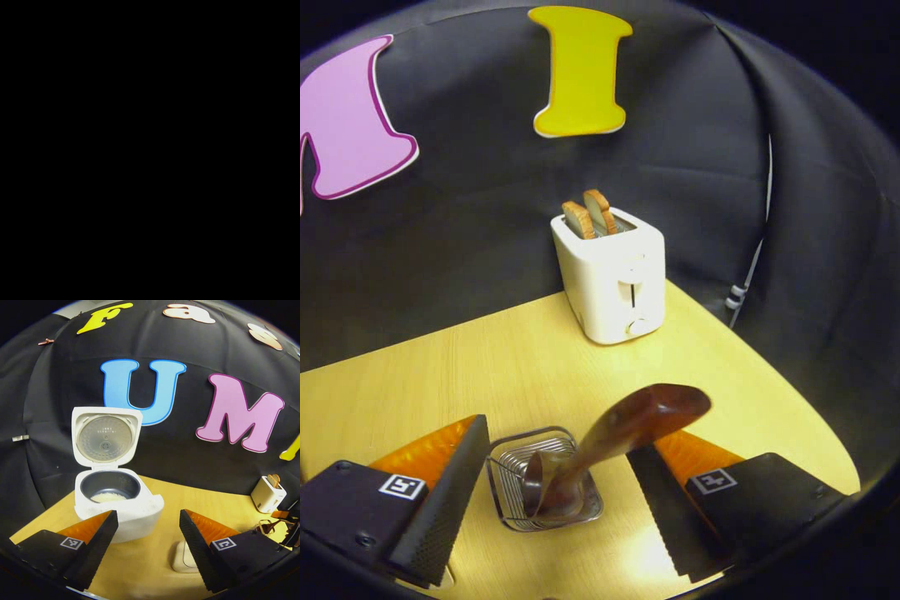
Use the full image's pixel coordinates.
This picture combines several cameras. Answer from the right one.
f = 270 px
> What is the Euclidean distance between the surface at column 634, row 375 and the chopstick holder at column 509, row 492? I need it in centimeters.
roughly 22.4 cm
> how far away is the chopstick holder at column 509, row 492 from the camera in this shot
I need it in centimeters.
Looks like 15.4 cm.
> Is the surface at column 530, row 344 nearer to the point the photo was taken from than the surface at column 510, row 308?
yes
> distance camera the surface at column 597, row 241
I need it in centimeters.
About 31.8 cm.
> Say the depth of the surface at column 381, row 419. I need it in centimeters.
I'd estimate 27.1 cm.
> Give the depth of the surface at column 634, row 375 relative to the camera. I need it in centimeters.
About 33.9 cm.
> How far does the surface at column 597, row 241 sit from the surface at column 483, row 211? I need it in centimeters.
Straight line: 17.5 cm.
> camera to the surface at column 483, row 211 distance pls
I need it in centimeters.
Close to 34.4 cm.
